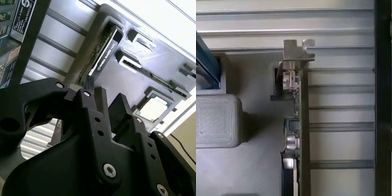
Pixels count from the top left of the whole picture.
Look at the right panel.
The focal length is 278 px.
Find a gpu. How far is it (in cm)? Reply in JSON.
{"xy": [293, 158], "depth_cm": 21.5}
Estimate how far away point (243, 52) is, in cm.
29.5
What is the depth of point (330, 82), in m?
0.29
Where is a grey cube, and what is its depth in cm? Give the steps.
Location: (215, 120)
Endpoints: (214, 94), (214, 148)
Size in pixels = 148 - 94 = 54 px
Real size ≈ 2.8 cm
Distance from the camera = focal length × real size / size in pixels = 278 × 2.8 / 54 = 14.4 cm
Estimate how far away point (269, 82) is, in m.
0.28
